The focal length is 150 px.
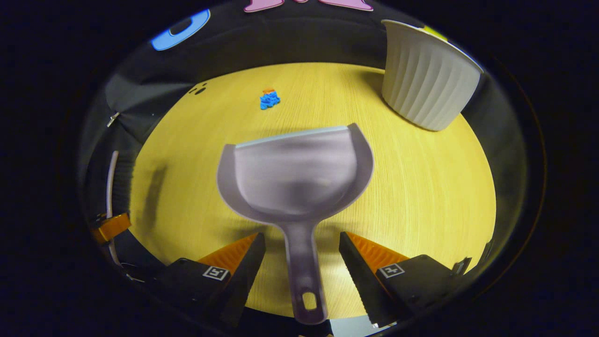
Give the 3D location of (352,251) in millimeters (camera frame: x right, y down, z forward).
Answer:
(43, 74, 102)

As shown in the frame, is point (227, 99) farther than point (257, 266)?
Yes

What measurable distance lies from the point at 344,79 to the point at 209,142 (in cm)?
38.2

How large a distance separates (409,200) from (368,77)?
0.398 m

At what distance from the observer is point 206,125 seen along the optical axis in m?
0.290

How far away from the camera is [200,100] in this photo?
1.222 feet

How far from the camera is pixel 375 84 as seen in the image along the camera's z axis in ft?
1.003

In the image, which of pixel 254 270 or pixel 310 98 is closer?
pixel 254 270

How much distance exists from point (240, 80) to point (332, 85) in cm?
31.3

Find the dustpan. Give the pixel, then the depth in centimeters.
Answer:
(295, 173), 19.7 centimeters

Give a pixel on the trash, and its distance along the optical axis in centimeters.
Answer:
[269,99], 27.7 centimeters

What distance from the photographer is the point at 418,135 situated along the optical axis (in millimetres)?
217

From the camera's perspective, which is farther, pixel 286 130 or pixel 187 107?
pixel 187 107

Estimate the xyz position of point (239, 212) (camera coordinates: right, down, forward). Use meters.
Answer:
(-0.065, 0.049, 0.147)

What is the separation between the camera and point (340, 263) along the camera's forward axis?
144mm

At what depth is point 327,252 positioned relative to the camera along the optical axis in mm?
153

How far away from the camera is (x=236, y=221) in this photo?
0.598 feet

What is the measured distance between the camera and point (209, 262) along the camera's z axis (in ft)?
0.251

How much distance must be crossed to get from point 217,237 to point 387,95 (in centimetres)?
42.8
